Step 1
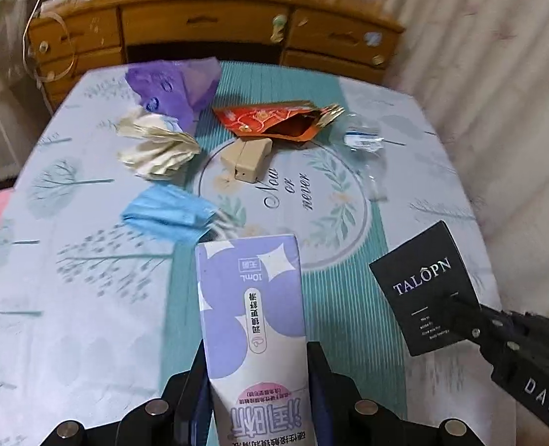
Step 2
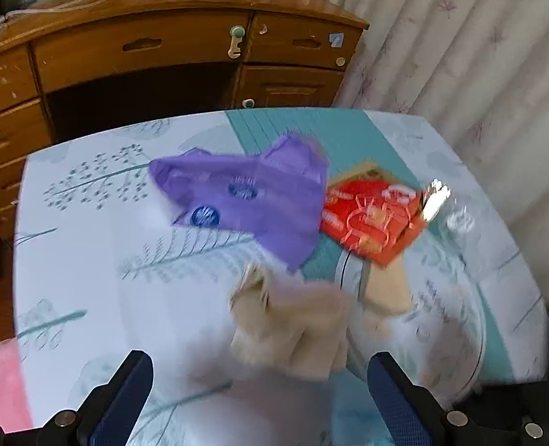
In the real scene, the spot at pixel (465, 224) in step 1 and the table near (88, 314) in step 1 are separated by 19.8 inches, point to point.
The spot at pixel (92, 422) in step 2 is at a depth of 2.3 inches.
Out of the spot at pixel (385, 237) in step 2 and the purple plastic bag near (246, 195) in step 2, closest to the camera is the purple plastic bag near (246, 195) in step 2.
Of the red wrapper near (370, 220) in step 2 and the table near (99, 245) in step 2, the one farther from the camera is the red wrapper.
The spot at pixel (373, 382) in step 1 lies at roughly 9.8 inches from the camera.
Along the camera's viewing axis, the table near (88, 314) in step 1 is 9.4 inches out.
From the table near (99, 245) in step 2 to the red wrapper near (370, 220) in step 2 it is 10.4 inches.
